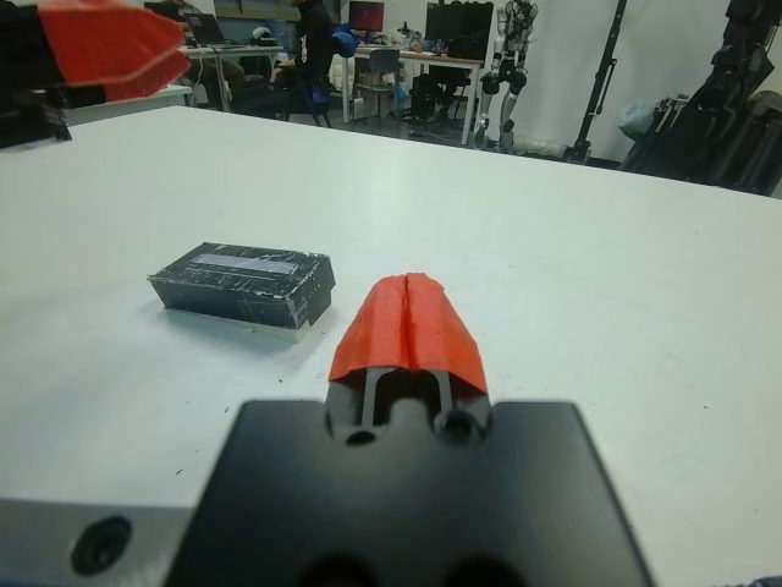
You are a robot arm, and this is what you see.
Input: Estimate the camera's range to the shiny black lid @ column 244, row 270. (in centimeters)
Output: approximately 25.2 centimeters
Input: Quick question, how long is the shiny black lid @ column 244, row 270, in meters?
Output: approximately 0.120 meters
